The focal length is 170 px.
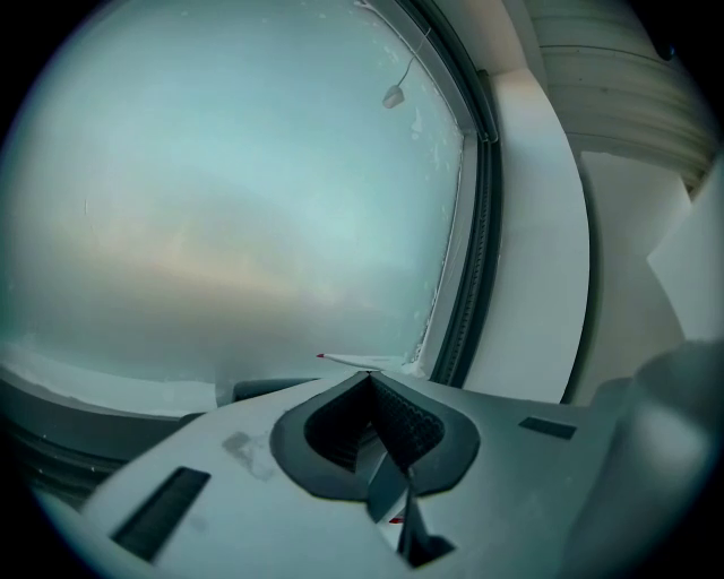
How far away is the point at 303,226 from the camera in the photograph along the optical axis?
0.516 ft

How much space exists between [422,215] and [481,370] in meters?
0.404

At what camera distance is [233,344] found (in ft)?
0.415

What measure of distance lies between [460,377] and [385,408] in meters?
0.395

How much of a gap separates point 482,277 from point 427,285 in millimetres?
153

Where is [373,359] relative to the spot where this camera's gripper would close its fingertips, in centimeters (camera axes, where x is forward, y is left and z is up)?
(16.5, -0.5, -6.4)

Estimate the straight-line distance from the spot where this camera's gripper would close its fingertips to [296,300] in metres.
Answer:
0.105

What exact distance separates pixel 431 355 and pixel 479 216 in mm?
367

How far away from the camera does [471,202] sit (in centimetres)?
38.3

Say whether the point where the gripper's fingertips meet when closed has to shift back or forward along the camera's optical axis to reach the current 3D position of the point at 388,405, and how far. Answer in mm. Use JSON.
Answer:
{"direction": "back", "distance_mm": 26}

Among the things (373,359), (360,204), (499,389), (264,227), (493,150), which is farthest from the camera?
(493,150)

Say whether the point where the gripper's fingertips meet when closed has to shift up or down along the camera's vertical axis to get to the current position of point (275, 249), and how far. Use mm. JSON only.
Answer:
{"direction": "up", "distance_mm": 90}

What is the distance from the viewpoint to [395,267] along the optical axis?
0.270m

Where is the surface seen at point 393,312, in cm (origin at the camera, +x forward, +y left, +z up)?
(28.8, -4.6, -4.0)

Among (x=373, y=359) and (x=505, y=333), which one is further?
(x=505, y=333)

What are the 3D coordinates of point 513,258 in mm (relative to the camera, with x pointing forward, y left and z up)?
(368, -388, 82)

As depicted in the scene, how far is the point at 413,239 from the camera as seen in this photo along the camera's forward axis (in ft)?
0.962

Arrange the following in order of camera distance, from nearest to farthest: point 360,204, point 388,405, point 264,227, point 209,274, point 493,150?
point 388,405 → point 209,274 → point 264,227 → point 360,204 → point 493,150

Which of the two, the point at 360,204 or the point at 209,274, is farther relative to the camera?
the point at 360,204

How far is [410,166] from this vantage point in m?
0.252

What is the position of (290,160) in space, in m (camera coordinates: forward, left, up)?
(0.132, 0.072, 0.123)

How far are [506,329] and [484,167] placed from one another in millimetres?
446

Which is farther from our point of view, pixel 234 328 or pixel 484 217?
pixel 484 217

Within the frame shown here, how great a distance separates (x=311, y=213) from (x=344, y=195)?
49 millimetres

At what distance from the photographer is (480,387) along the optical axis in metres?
0.359

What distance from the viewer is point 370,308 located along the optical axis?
24.7 cm

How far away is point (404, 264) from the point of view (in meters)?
0.286
